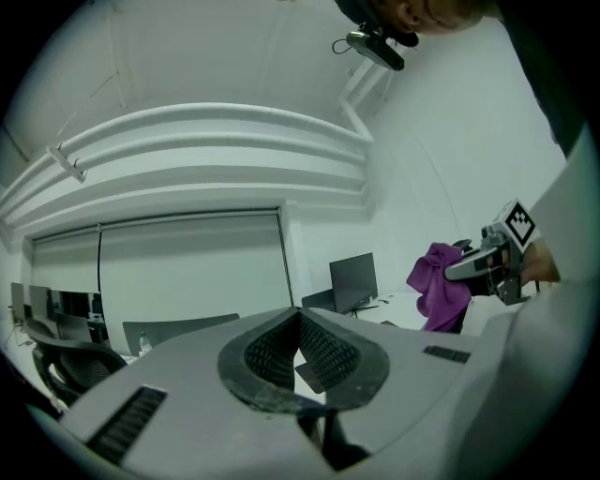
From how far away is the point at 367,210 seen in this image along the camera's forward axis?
1.620m

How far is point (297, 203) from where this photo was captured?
120.7 centimetres

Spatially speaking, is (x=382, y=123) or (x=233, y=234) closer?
(x=233, y=234)

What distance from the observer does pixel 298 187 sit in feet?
4.131

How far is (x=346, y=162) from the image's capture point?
1.142 metres

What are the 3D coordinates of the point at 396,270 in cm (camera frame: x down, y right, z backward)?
(34.6, 104.2, -133.9)

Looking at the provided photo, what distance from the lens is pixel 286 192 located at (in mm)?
1183

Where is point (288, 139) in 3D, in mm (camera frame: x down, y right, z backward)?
(-683, -78, -851)

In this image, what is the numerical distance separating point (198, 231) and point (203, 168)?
0.493 m

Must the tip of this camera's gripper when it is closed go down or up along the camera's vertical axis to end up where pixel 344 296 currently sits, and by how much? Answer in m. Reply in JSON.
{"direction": "down", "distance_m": 0.337}

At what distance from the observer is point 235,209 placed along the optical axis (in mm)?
1149

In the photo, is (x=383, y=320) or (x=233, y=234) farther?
(x=233, y=234)

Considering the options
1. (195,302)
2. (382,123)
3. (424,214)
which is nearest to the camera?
(195,302)

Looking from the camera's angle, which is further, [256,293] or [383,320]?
[256,293]

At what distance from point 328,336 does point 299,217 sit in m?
1.133

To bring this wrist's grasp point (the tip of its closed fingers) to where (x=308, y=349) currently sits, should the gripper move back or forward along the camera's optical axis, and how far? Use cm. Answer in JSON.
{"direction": "back", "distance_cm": 3.3}

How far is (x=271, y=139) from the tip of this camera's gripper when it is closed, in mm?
1001

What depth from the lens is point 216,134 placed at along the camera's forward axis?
64.7 centimetres

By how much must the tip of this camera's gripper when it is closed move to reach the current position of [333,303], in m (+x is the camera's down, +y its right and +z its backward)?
(0.443, 0.249, -0.901)

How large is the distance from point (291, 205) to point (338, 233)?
537 mm

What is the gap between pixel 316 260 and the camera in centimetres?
116.9

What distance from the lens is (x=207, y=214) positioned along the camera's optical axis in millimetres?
1037

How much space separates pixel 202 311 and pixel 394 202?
2.043 m

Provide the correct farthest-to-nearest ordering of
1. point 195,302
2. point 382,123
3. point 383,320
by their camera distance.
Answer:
point 382,123 → point 195,302 → point 383,320

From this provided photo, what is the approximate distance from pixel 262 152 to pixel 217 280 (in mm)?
1106

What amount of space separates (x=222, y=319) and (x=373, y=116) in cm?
259.9

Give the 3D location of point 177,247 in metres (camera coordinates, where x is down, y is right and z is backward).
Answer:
(0.073, -0.954, -0.904)
